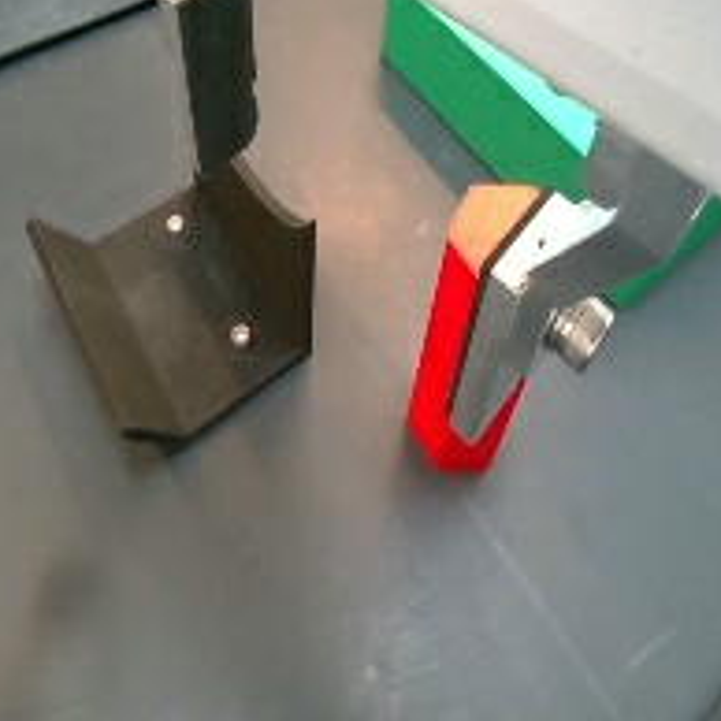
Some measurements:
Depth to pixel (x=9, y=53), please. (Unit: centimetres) 40.3 cm
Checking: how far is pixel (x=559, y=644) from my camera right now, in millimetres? 260 mm
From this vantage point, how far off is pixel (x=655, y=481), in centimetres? 30.2 cm
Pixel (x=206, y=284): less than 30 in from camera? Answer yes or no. Yes
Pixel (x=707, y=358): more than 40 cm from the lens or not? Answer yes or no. No
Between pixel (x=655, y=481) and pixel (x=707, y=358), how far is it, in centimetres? 7.6 cm
